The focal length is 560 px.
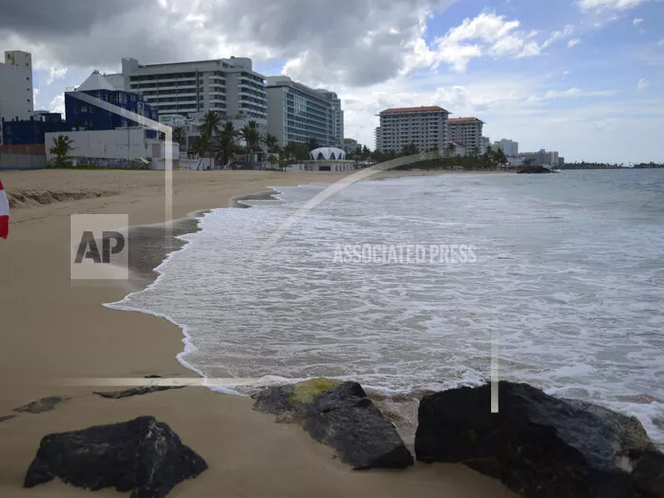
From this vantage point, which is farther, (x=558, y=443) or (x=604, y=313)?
(x=604, y=313)

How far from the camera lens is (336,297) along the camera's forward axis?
8556 millimetres

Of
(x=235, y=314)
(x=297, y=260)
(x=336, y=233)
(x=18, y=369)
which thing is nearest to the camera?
(x=18, y=369)

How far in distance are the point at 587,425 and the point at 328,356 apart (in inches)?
119

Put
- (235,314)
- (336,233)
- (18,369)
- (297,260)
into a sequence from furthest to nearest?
(336,233), (297,260), (235,314), (18,369)

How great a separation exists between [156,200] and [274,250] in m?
15.6

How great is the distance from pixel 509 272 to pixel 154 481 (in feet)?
29.4

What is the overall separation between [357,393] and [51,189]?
25.3m

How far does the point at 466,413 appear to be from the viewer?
3.51 metres

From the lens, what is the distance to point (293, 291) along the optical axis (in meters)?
8.89

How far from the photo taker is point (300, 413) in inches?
163

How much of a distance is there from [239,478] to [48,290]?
6038 millimetres

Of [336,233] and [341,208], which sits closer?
[336,233]

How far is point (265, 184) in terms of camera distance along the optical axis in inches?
2076

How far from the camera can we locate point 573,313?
794 cm

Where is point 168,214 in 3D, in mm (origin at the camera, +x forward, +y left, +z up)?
(20649, 6160, 1296)

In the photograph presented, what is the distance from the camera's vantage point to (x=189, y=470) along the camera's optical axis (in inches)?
125

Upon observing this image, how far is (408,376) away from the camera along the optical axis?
5.38 m

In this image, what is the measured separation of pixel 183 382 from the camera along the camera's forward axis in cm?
485

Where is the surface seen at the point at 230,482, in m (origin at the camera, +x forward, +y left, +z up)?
(3.19, 0.58, -1.32)

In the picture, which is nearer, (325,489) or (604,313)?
(325,489)

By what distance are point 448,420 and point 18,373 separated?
3680 millimetres

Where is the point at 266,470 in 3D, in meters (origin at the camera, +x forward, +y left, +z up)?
(3.37, 0.40, -1.32)
